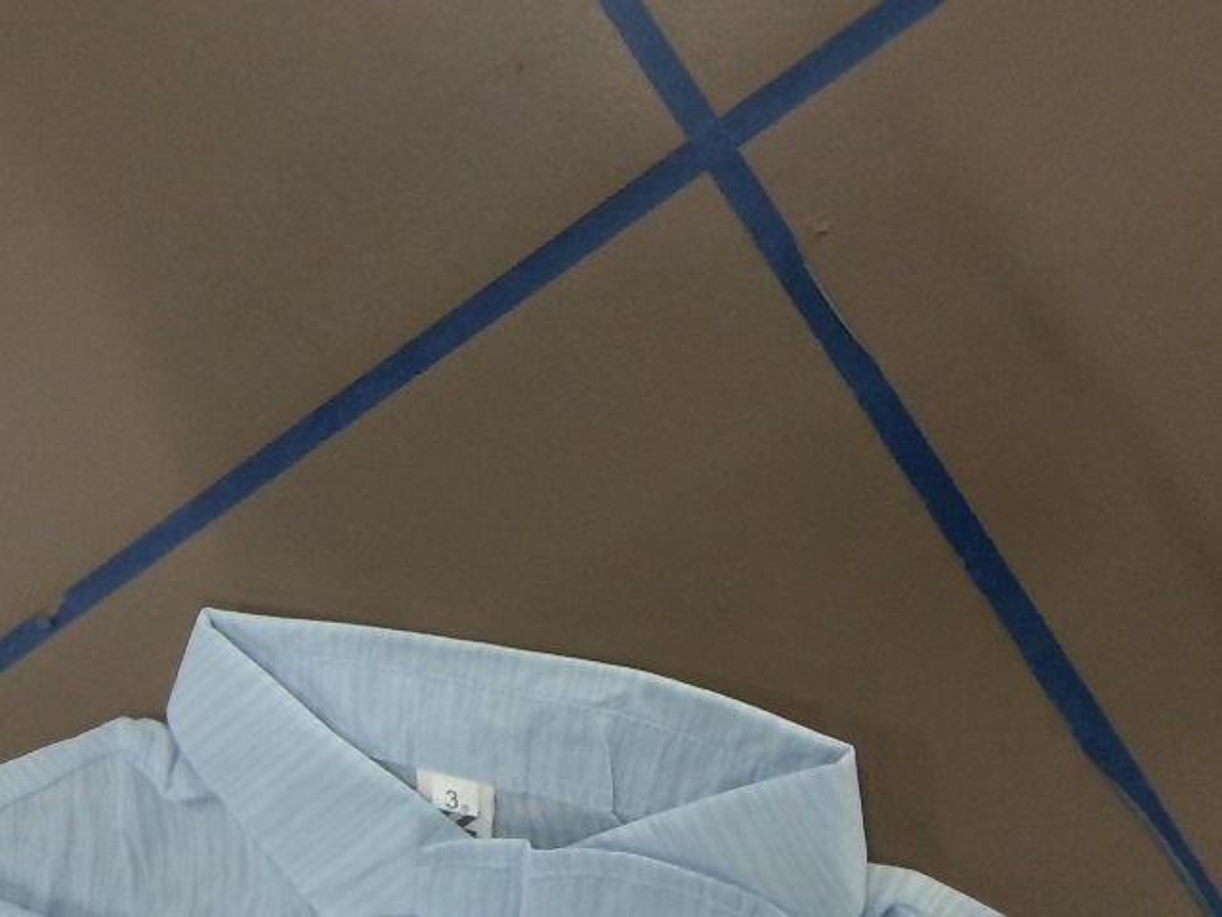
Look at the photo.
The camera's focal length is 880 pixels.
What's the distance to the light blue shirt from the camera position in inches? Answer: 10.8 inches
